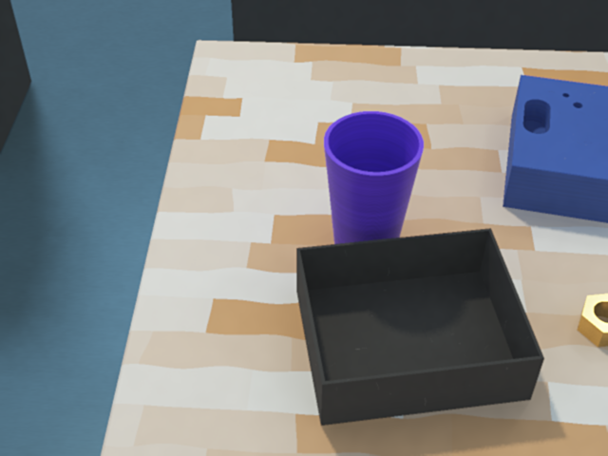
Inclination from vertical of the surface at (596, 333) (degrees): 1°
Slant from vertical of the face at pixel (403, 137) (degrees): 6°
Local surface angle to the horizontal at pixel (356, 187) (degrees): 84°
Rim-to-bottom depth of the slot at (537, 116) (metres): 0.02 meters
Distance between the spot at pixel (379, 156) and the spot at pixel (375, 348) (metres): 0.14 meters
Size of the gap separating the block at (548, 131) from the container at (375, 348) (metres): 0.07 meters
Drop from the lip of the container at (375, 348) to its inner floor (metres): 0.04 meters
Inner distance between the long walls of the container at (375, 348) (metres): 0.11 meters
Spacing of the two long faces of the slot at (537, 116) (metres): 0.02 meters
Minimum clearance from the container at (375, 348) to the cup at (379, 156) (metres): 0.01 meters
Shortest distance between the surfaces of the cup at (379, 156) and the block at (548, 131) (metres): 0.09 meters
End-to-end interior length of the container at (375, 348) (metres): 0.13 meters
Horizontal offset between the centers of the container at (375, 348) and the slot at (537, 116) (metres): 0.23 meters
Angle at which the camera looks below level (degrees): 45°
